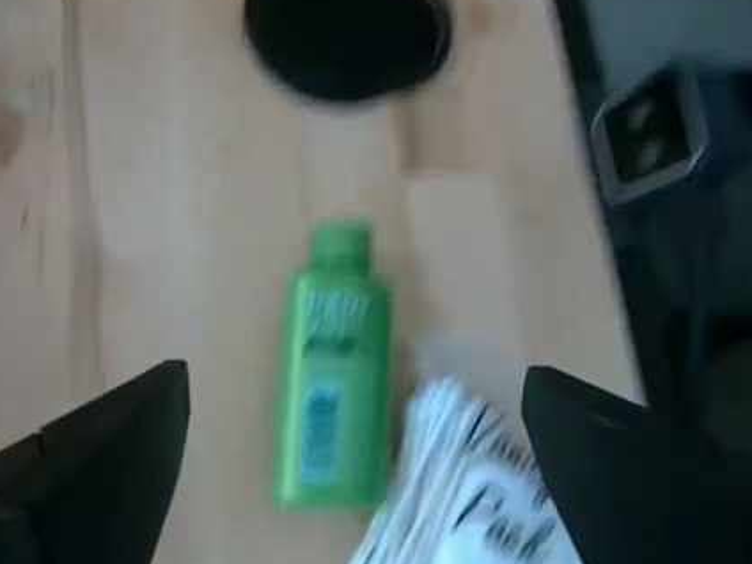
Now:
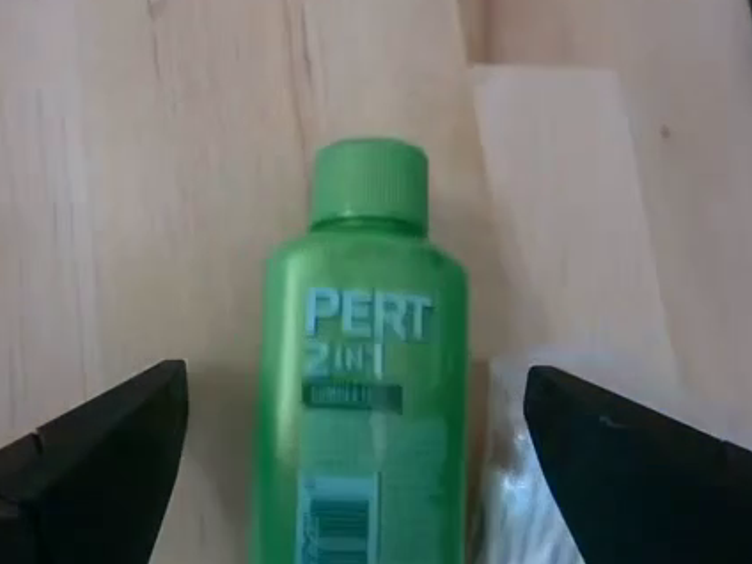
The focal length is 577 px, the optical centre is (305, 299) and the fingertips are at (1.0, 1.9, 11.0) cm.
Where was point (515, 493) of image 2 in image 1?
[421, 405]
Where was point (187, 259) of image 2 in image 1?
[246, 280]
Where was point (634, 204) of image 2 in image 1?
[500, 252]
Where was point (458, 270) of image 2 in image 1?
[386, 287]
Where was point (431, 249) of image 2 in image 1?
[372, 277]
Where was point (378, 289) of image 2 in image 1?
[345, 295]
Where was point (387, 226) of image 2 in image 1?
[349, 265]
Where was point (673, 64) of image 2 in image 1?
[527, 169]
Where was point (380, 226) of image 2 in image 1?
[346, 265]
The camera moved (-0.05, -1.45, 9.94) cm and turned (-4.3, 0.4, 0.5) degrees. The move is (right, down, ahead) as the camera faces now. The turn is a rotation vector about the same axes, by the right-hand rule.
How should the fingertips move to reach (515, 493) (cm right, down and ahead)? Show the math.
Same point in image 1: (421, 405)
Lens distortion: small
With the camera's turn undone = (421, 405) rotated by (4.3, -0.4, -0.5) degrees = (416, 360)
Disparity in y = 360 - 493 = -133 px
Pixels from centre = 360 - 299 = 61 px
Depth = (focal length * move down - pixels from centre * move ahead) / disparity = (577 * (-1.45) - 61 * 9.94) / (-133) = (-836.65 - 606.34) / (-133) = -1442.99 / (-133) = 10.8 cm
Right of the camera = (x - centre x) * depth / focal length = (515 - 305) * 10.8 / 577 = 3.9 cm
Down from the camera = (y - centre y) * depth / focal length = (493 - 299) * 10.8 / 577 = 3.6 cm
Offset = (right, down, depth) - fingertips = (3.9, 3.6, 10.8) - (1.0, 1.9, 11.0) = (2.9, 1.7, -0.2) cm
Is that point where the fingertips would close? maybe
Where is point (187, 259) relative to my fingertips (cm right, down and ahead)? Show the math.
Same point in image 1: (246, 280)
Lens distortion: small
With the camera's turn undone = (246, 280) rotated by (4.3, -0.4, -0.5) degrees = (241, 237)
Disparity in x = 241 - 187 = 54 px
Pixels from centre = 241 - 305 = -64 px
Depth = (focal length * move right - pixels from centre * move ahead) / disparity = (577 * (-0.05) - (-64) * 9.94) / 54 = (-28.85 - (-636.16)) / 54 = 607.31 / 54 = 11.2 cm
Right of the camera = (x - centre x) * depth / focal length = (187 - 305) * 11.2 / 577 = -2.3 cm
Down from the camera = (y - centre y) * depth / focal length = (259 - 299) * 11.2 / 577 = -0.8 cm
Offset = (right, down, depth) - fingertips = (-2.3, -0.8, 11.2) - (1.0, 1.9, 11.0) = (-3.3, -2.7, 0.2) cm
Is that point where the fingertips would close? no
